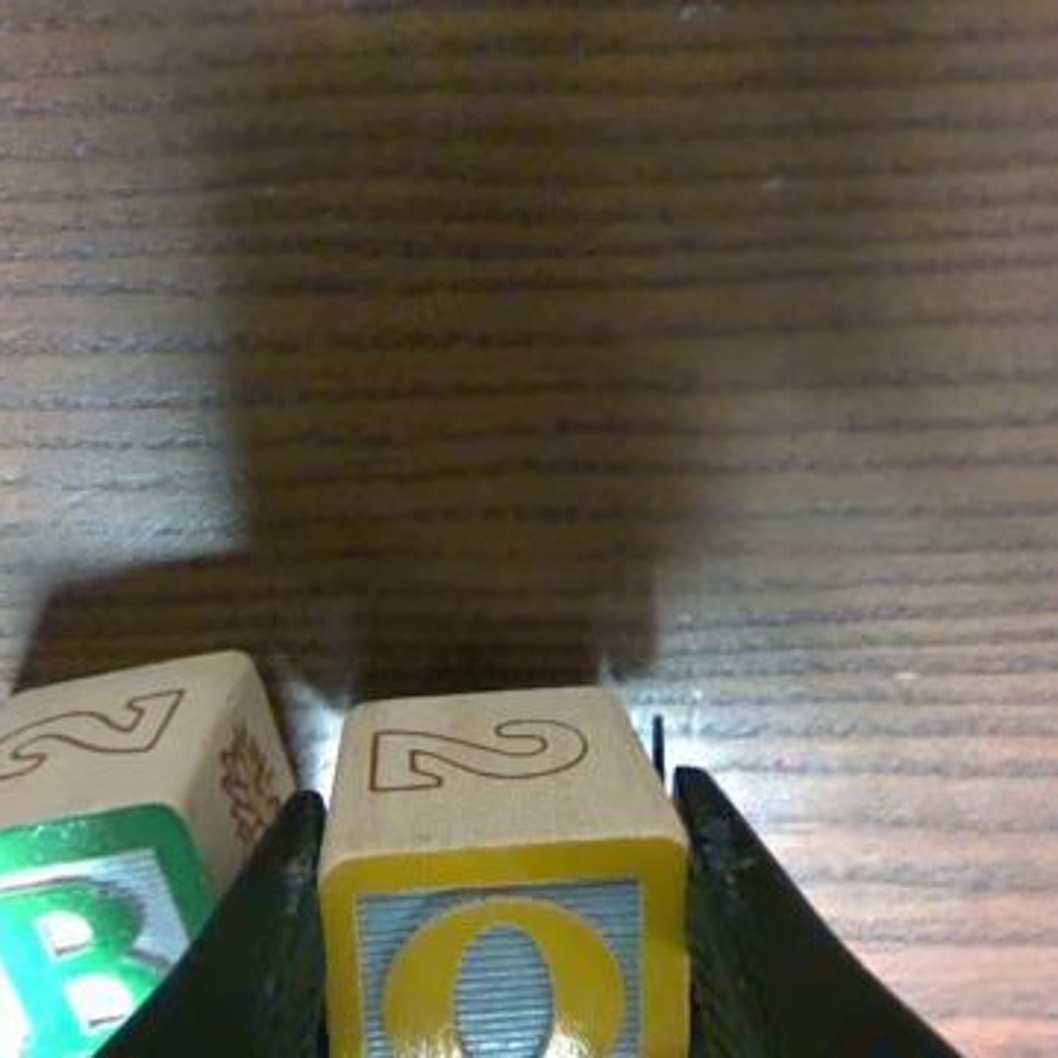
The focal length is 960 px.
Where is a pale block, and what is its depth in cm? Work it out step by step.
Pixel: (506, 839)
Edge pixels: (321, 872), (686, 872)
Apparent size = 686 − 321 = 365 px
Real size ≈ 2.9 cm
Distance from the camera = focal length × real size ÷ apparent size = 960 × 2.9 ÷ 365 = 7.6 cm
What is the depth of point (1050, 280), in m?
0.098
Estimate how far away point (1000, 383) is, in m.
0.102
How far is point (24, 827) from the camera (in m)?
0.084
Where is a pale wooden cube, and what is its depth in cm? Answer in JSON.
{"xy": [57, 865], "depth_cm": 8.4}
